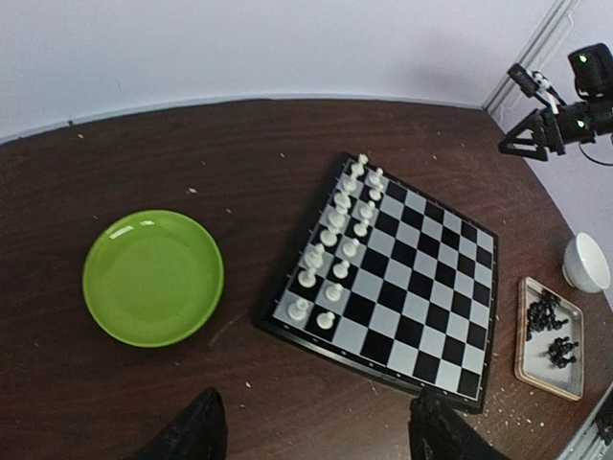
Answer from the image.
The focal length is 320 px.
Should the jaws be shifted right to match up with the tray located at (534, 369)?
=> yep
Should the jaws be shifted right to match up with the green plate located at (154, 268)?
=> nope
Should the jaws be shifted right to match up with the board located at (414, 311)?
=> yep
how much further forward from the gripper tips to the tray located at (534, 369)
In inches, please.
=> approximately 7.9 in
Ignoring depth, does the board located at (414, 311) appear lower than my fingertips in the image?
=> nope
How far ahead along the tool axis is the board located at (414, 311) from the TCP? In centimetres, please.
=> approximately 22.5 cm
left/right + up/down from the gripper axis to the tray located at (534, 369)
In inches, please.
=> right: 12.5 in, down: 9.4 in
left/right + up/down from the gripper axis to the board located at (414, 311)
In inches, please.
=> right: 4.3 in, down: 5.3 in
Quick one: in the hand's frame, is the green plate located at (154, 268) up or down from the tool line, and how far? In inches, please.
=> down: 2.7 in
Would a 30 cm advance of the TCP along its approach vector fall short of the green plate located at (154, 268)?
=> nope
